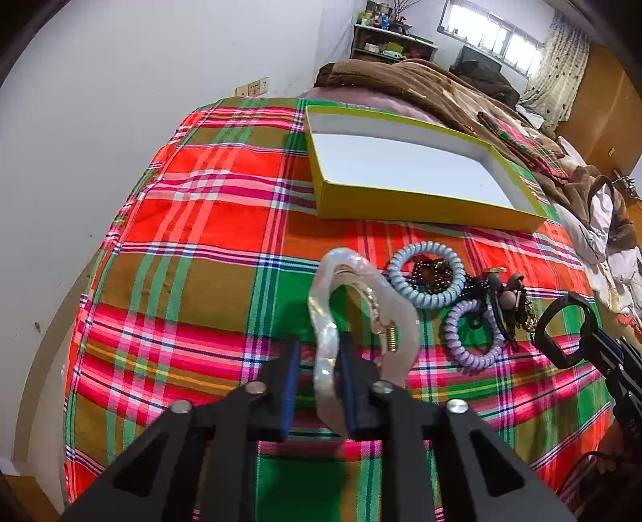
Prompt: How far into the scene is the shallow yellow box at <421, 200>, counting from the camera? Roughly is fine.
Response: Approx. 16cm.

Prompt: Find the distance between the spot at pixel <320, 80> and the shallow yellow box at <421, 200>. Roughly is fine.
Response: Approx. 46cm.

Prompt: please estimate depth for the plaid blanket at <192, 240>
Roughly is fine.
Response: Approx. 15cm.

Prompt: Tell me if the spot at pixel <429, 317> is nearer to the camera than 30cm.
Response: Yep.

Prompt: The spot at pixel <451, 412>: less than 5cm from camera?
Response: Nope.

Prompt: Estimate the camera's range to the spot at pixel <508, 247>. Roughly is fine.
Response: Approx. 20cm.

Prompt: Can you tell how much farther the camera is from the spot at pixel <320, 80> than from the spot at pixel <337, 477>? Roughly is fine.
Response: Approx. 32cm.

